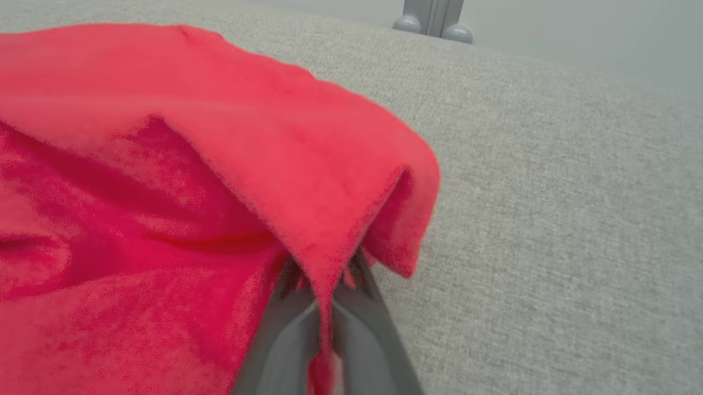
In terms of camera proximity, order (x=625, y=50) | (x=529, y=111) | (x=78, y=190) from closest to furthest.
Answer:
(x=78, y=190) → (x=529, y=111) → (x=625, y=50)

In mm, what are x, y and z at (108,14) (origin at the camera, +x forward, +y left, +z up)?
(281, 176, 133)

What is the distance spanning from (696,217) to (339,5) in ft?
1.696

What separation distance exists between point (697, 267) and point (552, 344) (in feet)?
0.245

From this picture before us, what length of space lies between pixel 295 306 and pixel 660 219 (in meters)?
0.173

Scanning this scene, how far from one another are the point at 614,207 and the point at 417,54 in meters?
0.144

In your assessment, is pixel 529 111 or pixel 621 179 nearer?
pixel 621 179

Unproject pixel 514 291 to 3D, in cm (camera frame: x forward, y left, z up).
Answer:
(15.2, -5.8, -3.4)

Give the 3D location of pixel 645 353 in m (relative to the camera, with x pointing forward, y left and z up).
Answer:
(0.142, -0.097, -0.052)

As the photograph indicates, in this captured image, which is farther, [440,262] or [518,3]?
[518,3]

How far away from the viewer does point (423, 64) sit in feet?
0.842

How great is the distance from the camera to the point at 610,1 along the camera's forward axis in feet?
1.585

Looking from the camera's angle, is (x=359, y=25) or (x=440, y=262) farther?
(x=359, y=25)

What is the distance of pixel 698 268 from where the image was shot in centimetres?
16.7

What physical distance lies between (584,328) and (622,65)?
1.632ft

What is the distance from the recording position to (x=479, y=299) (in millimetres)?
149

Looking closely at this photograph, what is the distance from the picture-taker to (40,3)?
29.2 cm

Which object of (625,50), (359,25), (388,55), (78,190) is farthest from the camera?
(625,50)

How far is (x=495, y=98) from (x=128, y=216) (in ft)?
0.639

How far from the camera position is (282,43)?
26.2 centimetres

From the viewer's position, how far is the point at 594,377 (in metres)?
0.135

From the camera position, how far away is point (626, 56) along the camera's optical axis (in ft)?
1.699

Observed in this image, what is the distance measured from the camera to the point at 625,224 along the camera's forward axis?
0.584 ft
